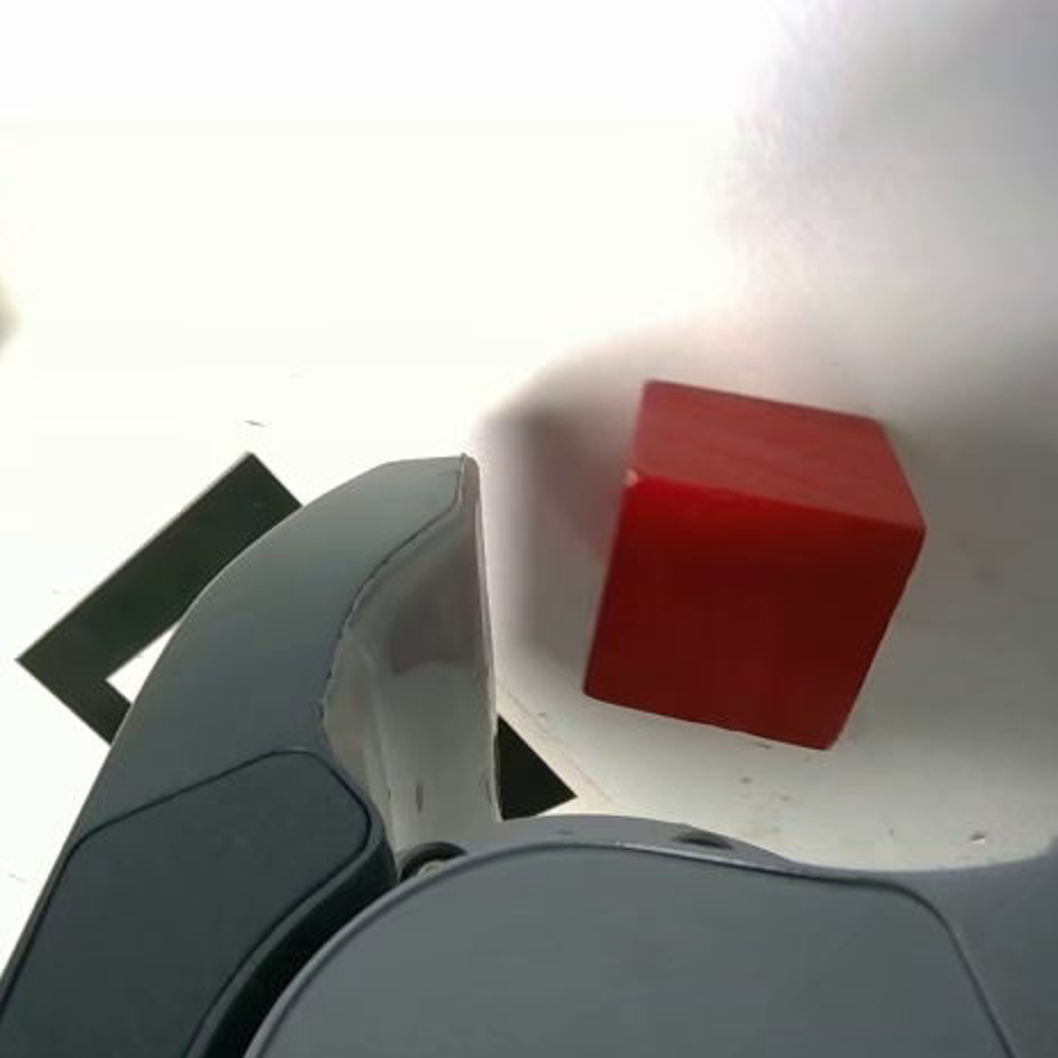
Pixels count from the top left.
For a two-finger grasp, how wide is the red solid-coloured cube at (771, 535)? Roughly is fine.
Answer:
Approximately 4 centimetres
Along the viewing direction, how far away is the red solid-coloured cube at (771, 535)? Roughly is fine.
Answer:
Approximately 12 centimetres
